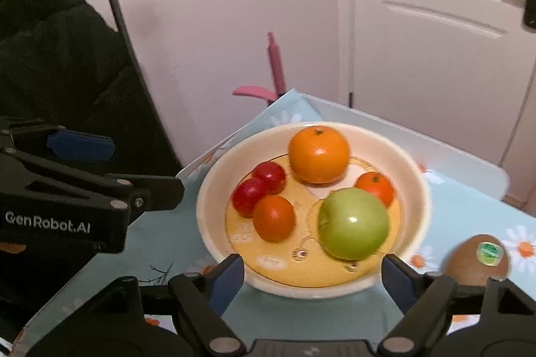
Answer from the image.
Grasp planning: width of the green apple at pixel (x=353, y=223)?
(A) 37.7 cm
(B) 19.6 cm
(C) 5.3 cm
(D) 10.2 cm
(C)
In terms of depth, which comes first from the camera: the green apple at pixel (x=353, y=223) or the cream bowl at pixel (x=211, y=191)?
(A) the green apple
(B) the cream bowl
(A)
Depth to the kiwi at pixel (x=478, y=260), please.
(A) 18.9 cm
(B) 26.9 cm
(A)
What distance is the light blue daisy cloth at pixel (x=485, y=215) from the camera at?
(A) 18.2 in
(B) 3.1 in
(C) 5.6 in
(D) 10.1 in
(D)
